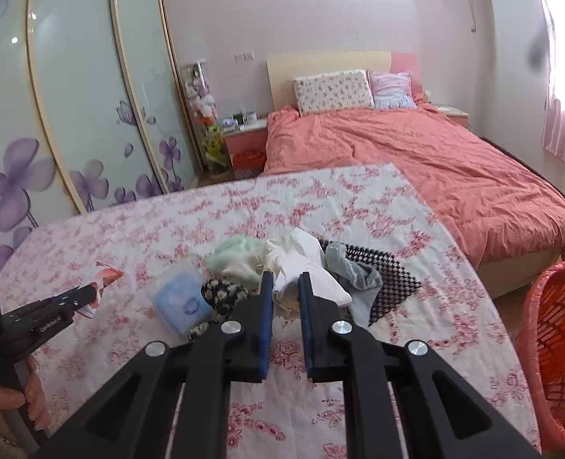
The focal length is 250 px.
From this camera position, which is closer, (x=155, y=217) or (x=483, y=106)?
(x=155, y=217)

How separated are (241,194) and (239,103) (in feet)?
6.924

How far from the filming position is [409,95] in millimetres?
1842

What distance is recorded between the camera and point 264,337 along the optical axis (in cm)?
7.6

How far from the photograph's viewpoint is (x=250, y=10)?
159.2 cm

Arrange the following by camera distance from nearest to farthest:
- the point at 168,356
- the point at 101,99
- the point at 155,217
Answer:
the point at 168,356 → the point at 155,217 → the point at 101,99

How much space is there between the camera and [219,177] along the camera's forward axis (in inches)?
93.02

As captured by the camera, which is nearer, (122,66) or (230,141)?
(122,66)

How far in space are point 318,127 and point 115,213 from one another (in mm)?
1456

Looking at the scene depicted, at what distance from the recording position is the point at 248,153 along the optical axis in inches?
80.89

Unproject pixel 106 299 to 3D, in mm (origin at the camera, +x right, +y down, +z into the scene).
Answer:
(-247, 100, 273)

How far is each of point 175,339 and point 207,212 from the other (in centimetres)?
24.0

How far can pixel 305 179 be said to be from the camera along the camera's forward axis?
44.7 cm

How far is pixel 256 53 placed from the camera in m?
1.867

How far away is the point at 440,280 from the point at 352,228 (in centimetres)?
13.5

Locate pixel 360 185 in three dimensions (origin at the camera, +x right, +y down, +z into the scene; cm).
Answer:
(13.2, -7.4, 39.9)

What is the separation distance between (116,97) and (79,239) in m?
1.308

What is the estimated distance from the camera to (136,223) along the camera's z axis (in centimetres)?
42.5

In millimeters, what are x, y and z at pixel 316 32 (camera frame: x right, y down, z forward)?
(307, -1811, 1729)

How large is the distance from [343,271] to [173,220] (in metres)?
0.326

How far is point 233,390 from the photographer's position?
0.173 metres

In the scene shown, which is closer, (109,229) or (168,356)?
(168,356)

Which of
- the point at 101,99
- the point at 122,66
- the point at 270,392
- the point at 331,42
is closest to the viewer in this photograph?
the point at 270,392
